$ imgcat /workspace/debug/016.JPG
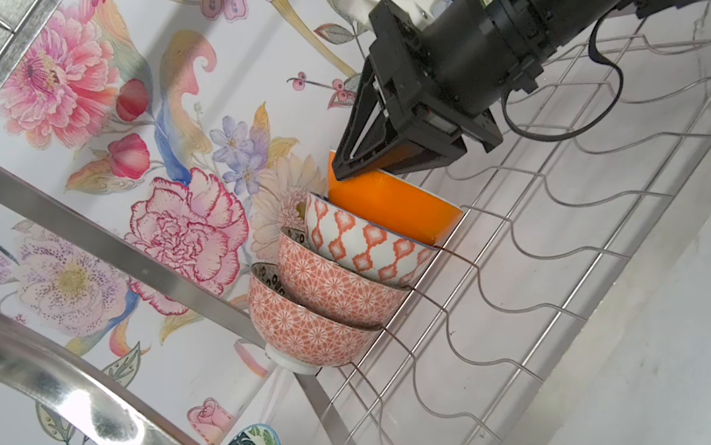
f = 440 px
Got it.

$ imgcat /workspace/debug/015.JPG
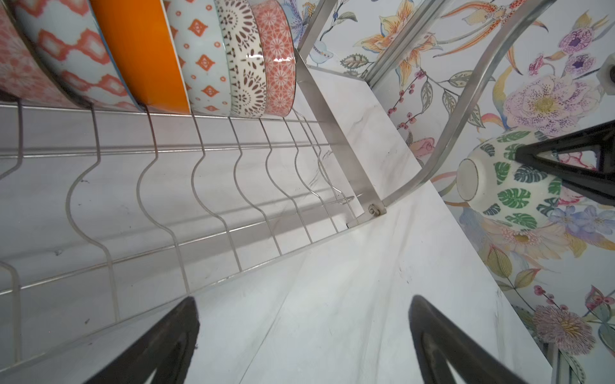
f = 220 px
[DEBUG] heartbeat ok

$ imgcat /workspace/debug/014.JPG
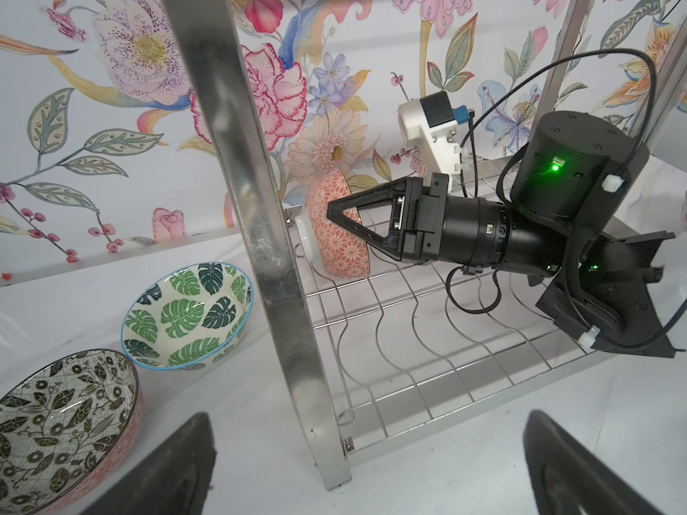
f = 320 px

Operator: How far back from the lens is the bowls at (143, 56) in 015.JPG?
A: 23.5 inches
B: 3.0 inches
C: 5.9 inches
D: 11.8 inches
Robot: C
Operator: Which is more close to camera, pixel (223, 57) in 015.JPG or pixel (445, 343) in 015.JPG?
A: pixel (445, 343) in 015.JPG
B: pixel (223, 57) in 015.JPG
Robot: A
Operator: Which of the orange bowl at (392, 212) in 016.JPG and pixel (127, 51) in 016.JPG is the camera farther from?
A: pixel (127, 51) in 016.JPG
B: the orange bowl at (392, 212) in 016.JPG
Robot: A
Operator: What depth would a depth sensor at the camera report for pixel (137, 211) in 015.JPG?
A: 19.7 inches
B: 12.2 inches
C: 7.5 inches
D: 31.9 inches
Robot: C
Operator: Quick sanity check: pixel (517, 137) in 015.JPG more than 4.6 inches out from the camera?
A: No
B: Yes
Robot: B
